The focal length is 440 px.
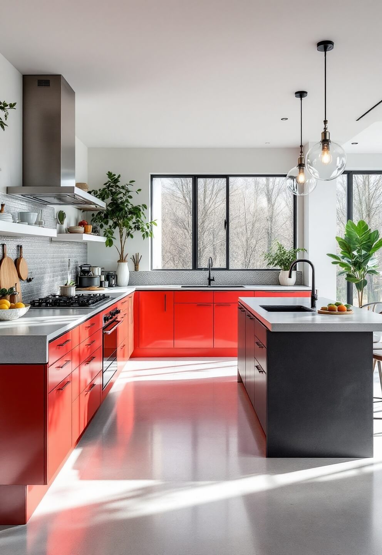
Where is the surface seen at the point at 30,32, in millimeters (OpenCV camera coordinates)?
(-1082, -1644, 2982)

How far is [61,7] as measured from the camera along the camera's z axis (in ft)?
8.78

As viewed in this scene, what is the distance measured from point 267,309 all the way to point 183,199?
3115 mm

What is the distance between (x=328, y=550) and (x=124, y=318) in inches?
129

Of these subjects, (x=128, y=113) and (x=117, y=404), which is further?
(x=128, y=113)

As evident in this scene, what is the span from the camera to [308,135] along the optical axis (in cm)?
561

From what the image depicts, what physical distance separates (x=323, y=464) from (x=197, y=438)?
90 cm

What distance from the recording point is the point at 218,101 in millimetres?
4336

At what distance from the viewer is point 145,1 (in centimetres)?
260

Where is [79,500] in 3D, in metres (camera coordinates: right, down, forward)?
(-0.60, 1.19, 2.37)

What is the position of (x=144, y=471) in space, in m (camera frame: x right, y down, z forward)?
(-0.28, 1.18, 2.71)

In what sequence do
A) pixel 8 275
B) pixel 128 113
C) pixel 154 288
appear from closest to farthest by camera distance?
pixel 8 275 < pixel 128 113 < pixel 154 288

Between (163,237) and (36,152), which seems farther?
(163,237)

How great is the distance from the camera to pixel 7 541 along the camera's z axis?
201cm

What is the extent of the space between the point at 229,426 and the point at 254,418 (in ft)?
1.00

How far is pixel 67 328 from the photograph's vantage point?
258cm

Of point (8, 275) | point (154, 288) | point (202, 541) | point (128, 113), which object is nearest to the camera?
point (202, 541)

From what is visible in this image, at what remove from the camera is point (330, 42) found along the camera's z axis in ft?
10.1

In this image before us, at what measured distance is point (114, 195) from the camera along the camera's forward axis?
6.09 m

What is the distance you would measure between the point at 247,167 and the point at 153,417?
12.9 ft

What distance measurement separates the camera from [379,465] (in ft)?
9.04

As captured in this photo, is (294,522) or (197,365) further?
(197,365)

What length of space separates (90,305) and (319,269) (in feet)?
12.0
